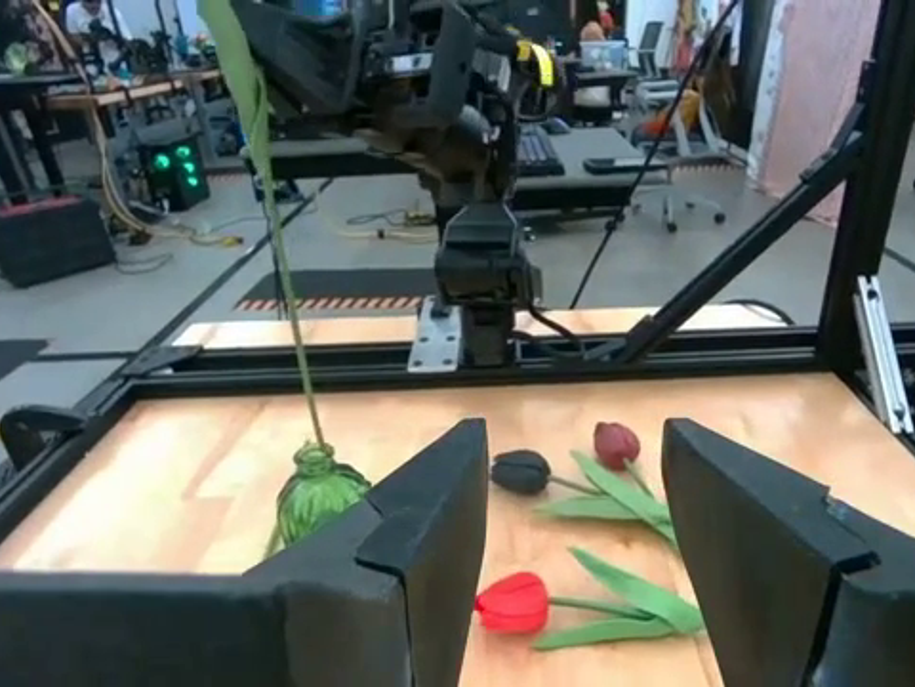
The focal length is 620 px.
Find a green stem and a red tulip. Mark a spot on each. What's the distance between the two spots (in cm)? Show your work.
Green stem: pixel (586, 603), depth: about 38.6 cm
Red tulip: pixel (513, 602), depth: about 37.0 cm
Gap in the image plane: about 4.6 cm
Depth gap = 38.6 - 37.0 = 1.6 cm
Straight-line distance = sqrt(gap in the image plane^2 + depth gap^2) = sqrt(4.6^2 + 1.6^2) = 4.9 cm
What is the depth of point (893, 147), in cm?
54.3
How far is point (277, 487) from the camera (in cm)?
50.7
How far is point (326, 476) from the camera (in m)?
0.420
